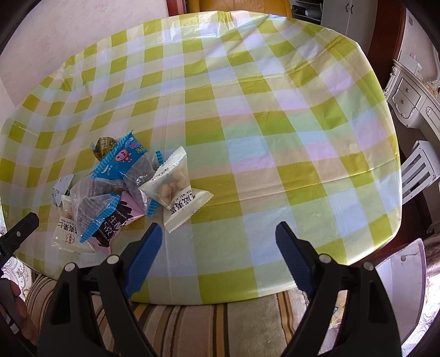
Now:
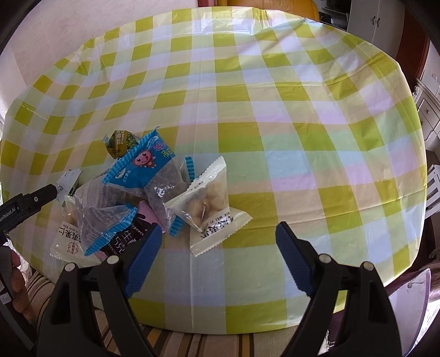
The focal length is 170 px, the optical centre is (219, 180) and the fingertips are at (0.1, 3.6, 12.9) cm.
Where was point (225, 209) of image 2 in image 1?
[187, 188]
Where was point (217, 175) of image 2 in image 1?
[179, 162]
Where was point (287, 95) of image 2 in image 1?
[249, 89]
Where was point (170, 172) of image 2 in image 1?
[142, 164]
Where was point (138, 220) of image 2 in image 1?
[121, 206]
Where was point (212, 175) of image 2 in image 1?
[176, 162]
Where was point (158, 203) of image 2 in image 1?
[135, 190]
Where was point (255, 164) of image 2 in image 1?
[217, 152]
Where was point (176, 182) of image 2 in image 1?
[148, 171]
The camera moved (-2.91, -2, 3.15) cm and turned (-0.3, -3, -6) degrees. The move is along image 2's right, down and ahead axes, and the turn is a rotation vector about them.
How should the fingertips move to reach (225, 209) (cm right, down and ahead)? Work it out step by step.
In image 1: (187, 188)
Lens distortion: small
Without the rotation = (187, 188) rotated by (0.3, 3, 6) degrees = (196, 184)
Disparity in x = 196 - 225 = -29 px
Pixels from centre = 196 - 219 = -23 px
Depth = (focal length · move right - pixels from centre · move ahead) / disparity = (170 · (-2.91) - (-23) · 3.15) / (-29) = (-494.7 - (-72.45)) / (-29) = -422.25 / (-29) = 14.6 cm
Right of the camera = (x - centre x) · depth / focal length = (225 - 219) · 14.6 / 170 = 0.5 cm
Down from the camera = (y - centre y) · depth / focal length = (209 - 180) · 14.6 / 170 = 2.5 cm
Offset = (right, down, depth) - fingertips = (0.5, 2.5, 14.6) - (0.1, 3.6, 12.9) = (0.4, -1.1, 1.7) cm
Between the fingers? no
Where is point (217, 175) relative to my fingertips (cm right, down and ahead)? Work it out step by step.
In image 1: (179, 162)
Lens distortion: small
Without the rotation = (179, 162) rotated by (0.3, 3, 6) degrees = (190, 158)
Disparity in x = 190 - 217 = -27 px
Pixels from centre = 190 - 219 = -29 px
Depth = (focal length · move right - pixels from centre · move ahead) / disparity = (170 · (-2.91) - (-29) · 3.15) / (-27) = (-494.7 - (-91.35)) / (-27) = -403.35 / (-27) = 14.9 cm
Right of the camera = (x - centre x) · depth / focal length = (217 - 219) · 14.9 / 170 = -0.2 cm
Down from the camera = (y - centre y) · depth / focal length = (175 - 180) · 14.9 / 170 = -0.4 cm
Offset = (right, down, depth) - fingertips = (-0.2, -0.4, 14.9) - (0.1, 3.6, 12.9) = (-0.3, -4.0, 2.0) cm
Between the fingers? no
